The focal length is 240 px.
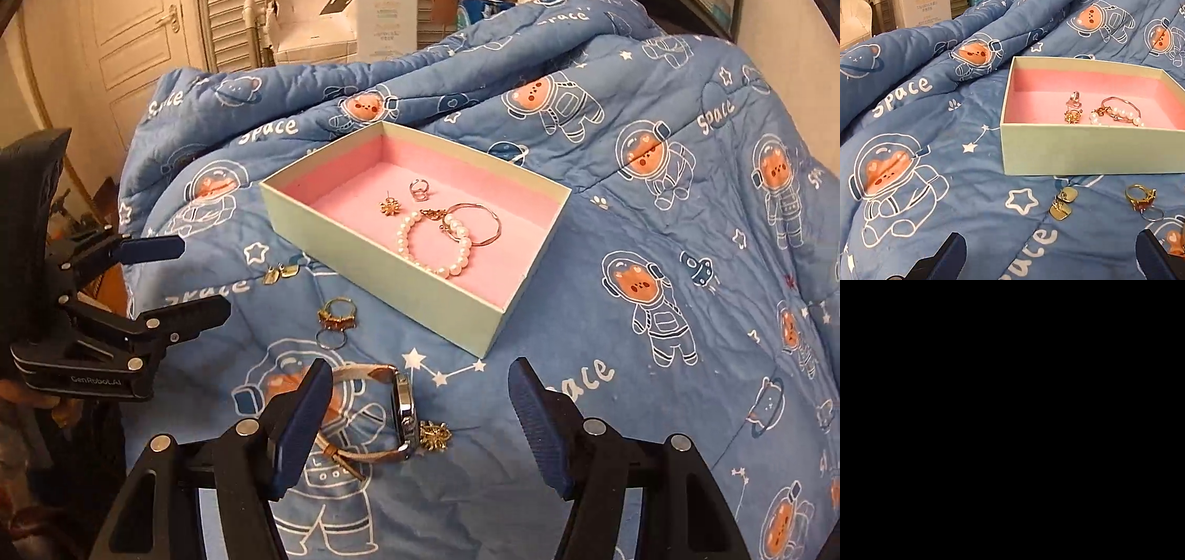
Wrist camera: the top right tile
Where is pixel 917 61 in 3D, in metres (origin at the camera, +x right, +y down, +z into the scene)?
(-0.120, -0.098, 0.270)

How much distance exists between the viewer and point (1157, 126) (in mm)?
241

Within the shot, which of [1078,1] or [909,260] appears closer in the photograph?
[909,260]

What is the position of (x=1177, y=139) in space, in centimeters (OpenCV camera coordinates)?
(13.0, -0.4, 15.6)

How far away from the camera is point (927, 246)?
13.3 centimetres

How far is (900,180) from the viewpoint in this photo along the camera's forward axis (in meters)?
0.17

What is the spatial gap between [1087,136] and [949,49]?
245 mm

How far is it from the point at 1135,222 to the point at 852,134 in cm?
27.3

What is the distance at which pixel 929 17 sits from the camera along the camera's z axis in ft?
1.60

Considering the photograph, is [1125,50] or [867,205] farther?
[1125,50]

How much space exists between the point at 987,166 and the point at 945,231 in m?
0.07

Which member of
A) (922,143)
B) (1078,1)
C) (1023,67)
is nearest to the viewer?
(922,143)

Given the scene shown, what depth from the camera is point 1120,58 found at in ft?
1.20

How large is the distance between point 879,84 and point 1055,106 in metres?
0.20

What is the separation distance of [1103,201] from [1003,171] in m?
0.08

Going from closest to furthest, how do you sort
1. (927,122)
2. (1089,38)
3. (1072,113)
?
(927,122), (1072,113), (1089,38)

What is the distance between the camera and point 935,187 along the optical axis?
17.0 centimetres

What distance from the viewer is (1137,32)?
35.2cm

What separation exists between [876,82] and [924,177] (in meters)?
0.13

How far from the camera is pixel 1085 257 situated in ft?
0.42

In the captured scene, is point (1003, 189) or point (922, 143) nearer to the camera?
point (1003, 189)

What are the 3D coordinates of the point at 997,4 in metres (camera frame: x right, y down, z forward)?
(-0.036, -0.250, 0.389)

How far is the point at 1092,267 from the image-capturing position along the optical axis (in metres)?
0.12
